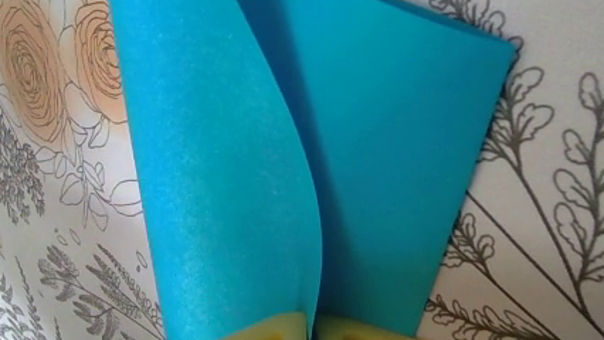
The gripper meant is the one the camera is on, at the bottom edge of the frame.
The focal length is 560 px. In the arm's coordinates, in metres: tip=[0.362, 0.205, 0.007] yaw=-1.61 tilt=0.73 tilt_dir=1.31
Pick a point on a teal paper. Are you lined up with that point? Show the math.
Teal paper: at (345, 75)
Going straight down, the gripper lands at: (317, 336)
Offset right in the picture ≈ 0.010 m
Offset up in the picture ≈ 0.046 m
Picture right, in the arm's axes = (cos(yaw), sin(yaw)) = (cos(-1.61), sin(-1.61)) = (-0.039, -0.999)
Picture up, in the arm's axes = (-sin(yaw), cos(yaw)) = (0.999, -0.039)
Move = offset right × picture right + offset up × picture up = 0.010 × (-0.039, -0.999) + 0.046 × (0.999, -0.039) = (0.046, -0.012) m
Target = tip + move = (0.362, 0.205) + (0.046, -0.012) = (0.408, 0.193) m
Length of the move = √(0.046² + (-0.012)²) = 0.048 m
Lined up (within 0.02 m)? 0.048 ≥ 0.02, so no
